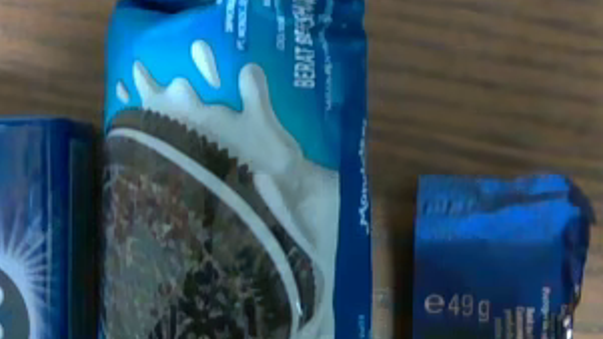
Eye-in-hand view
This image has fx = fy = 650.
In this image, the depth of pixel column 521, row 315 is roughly eleven centimetres.
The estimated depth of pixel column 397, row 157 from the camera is fourteen centimetres.
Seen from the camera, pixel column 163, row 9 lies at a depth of ten centimetres.
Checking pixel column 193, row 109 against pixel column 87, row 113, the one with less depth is pixel column 193, row 109.
